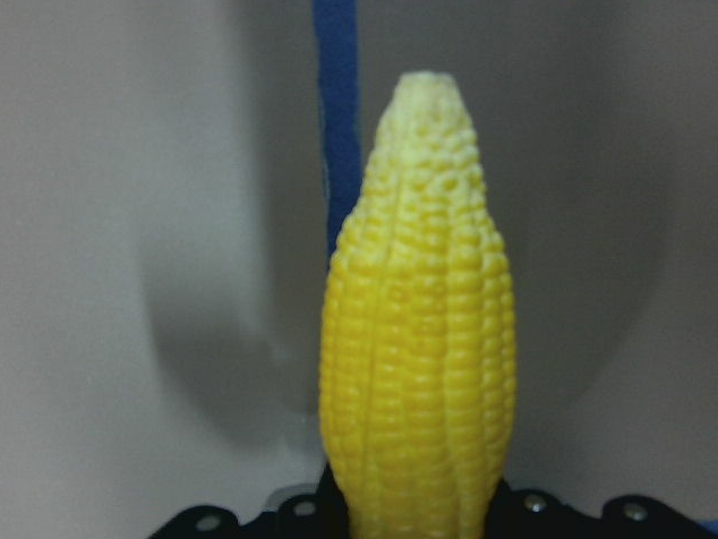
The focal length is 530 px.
Estimate how far from the lens the corn at (420, 339) is. A rough figure will do. Tell me briefly. Answer: Close to 11 cm.
What depth does the camera see the spot at pixel (521, 323) at? A rough figure will do. Tell me briefly. Answer: Estimated at 16 cm.
How far does the corn at (420, 339) sit from the spot at pixel (493, 284)? A rough figure will do. Tell me briefly. Answer: 2 cm
how far apart the spot at pixel (300, 504) and the spot at pixel (130, 75)
A rough figure will do. Tell me briefly. Answer: My estimate is 11 cm.
Say the depth of the spot at pixel (92, 506). A rough figure will do. Tell me briefly. Answer: Roughly 18 cm.
Could you tell me how far apart the spot at pixel (563, 302) and the spot at pixel (207, 33) really are? A rough figure will do. Tell me briefly. Answer: approx 12 cm
Find the distance between the spot at pixel (92, 506) and the spot at pixel (521, 323). A rough figure will do. Tell me briefly. Answer: roughly 15 cm
Pick the nearer of the spot at pixel (493, 284) and the spot at pixel (130, 75). Tell me briefly. Answer: The spot at pixel (493, 284) sits closer.
